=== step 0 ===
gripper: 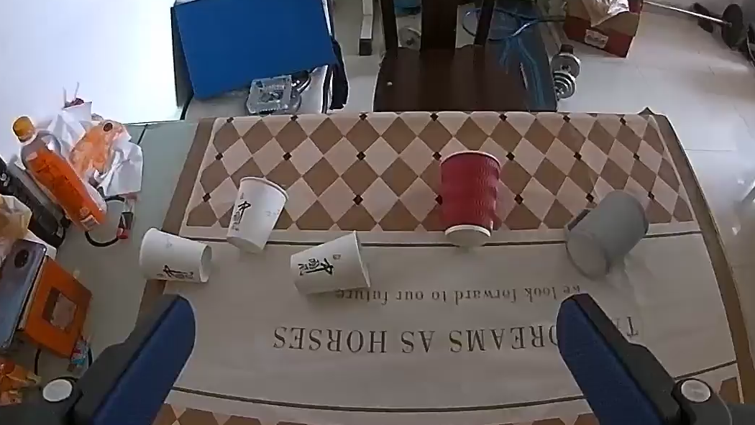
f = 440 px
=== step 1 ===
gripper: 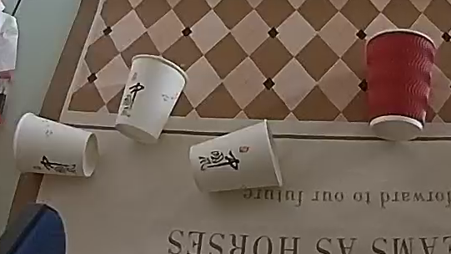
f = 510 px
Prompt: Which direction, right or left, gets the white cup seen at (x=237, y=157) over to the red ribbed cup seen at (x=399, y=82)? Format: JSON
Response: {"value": "right"}

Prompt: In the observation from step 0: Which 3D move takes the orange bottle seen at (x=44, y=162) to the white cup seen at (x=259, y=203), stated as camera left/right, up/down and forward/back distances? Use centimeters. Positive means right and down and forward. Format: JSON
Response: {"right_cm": 31.5, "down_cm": 5.7, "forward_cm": 8.6}

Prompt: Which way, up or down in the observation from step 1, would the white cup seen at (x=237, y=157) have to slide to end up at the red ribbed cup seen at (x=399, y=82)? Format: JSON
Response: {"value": "up"}

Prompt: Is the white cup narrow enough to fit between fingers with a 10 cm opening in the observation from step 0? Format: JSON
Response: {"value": true}

